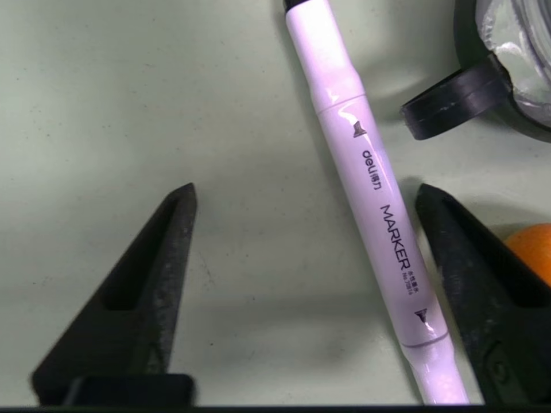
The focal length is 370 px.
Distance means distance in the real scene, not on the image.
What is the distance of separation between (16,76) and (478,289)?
150 millimetres

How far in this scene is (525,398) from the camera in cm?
6.6

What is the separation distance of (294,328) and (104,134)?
0.09 m

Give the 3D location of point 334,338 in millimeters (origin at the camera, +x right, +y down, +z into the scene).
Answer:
(20, 46, 128)

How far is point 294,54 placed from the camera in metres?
0.12

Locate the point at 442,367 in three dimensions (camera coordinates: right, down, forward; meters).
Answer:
(0.052, 0.050, 0.115)

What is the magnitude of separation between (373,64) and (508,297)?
0.08m

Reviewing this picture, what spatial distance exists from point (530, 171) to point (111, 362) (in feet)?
0.42

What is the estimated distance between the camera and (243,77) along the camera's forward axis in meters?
0.12

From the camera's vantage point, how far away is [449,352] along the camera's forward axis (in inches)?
4.53

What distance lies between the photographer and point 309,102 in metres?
0.12

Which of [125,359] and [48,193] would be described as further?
[48,193]

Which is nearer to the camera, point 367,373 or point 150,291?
point 150,291

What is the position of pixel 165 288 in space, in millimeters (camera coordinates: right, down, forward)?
(-26, 19, 86)

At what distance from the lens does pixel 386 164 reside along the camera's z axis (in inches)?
4.24

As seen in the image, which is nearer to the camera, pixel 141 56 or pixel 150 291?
pixel 150 291

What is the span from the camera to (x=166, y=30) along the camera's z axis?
0.12 m

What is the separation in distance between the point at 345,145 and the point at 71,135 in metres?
0.09

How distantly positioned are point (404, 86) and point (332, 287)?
69mm

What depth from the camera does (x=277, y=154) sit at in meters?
0.12

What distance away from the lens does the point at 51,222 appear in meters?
0.13
